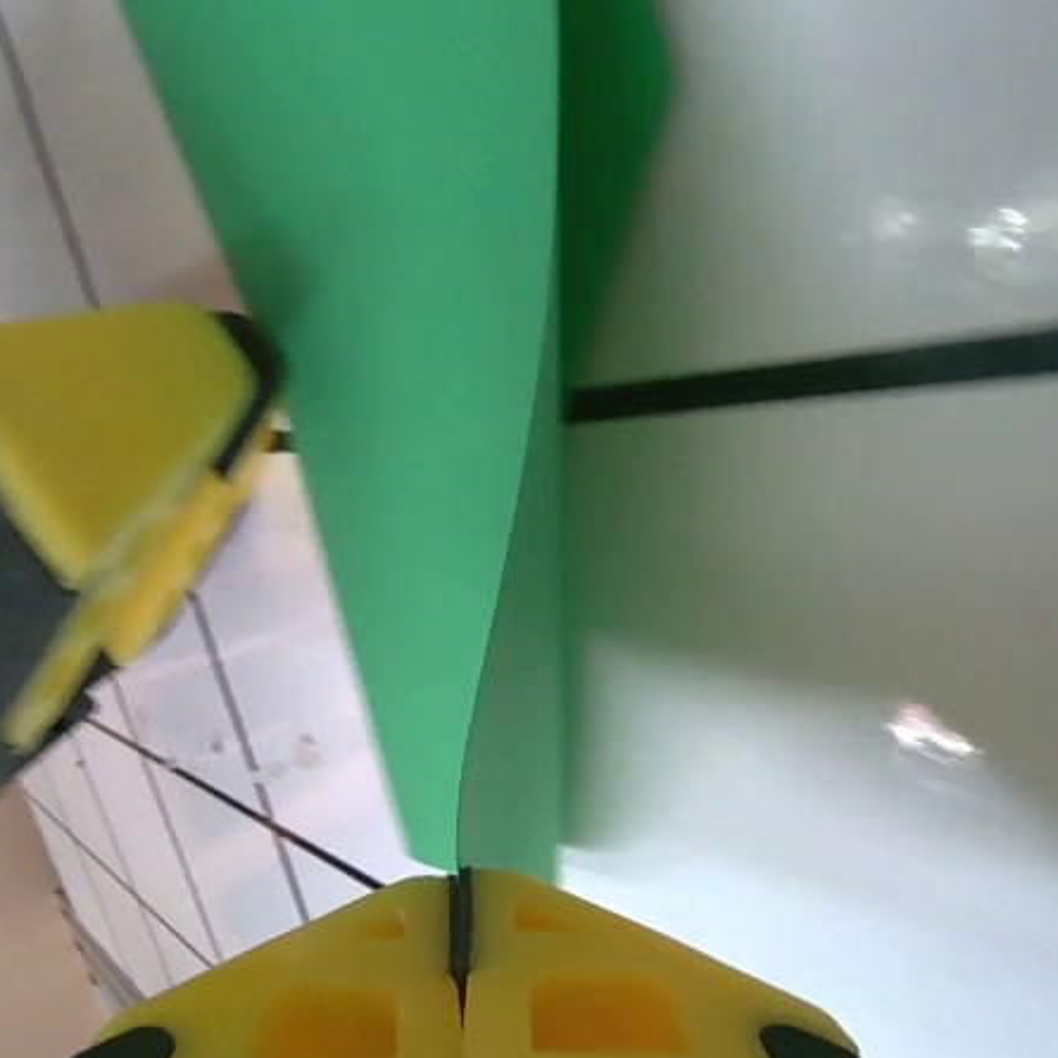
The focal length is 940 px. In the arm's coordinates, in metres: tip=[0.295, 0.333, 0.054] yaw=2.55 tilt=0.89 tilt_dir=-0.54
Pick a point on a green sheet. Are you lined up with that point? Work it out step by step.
Green sheet: at (372, 141)
Where the gripper would land if it went straight down: (708, 761)
Gap right in the image: about -0.054 m
Gap up in the image: about 0.067 m
Image right, in the arm's axes = (cos(yaw), sin(yaw)) = (cos(2.55), sin(2.55)) = (-0.830, 0.558)
Image up, in the arm's axes = (-sin(yaw), cos(yaw)) = (-0.558, -0.830)
Move = gap right * image right + gap up * image up = -0.054 * (-0.830, 0.558) + 0.067 * (-0.558, -0.830) = (0.007, -0.086) m
Target = tip + move = (0.295, 0.333) + (0.007, -0.086) = (0.302, 0.247) m
Length of the move = sqrt(0.007^2 + (-0.086)^2) = 0.086 m
Lined up (within 0.02 m)? 0.086 >= 0.02, so no
